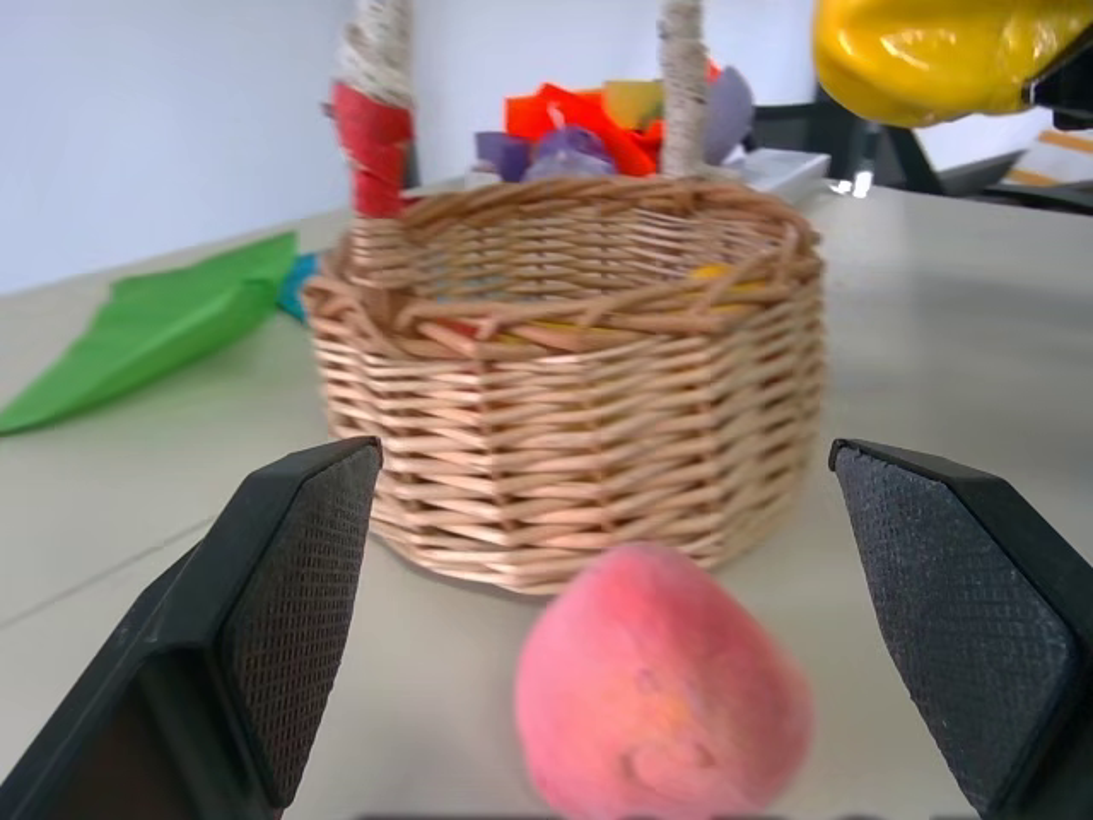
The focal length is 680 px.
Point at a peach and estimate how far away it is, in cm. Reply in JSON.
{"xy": [661, 708], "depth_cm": 13.9}
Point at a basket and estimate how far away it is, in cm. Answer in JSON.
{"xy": [571, 393], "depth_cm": 19.3}
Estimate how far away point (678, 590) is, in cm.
15.1
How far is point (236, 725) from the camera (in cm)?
6.1
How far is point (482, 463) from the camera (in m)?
0.201
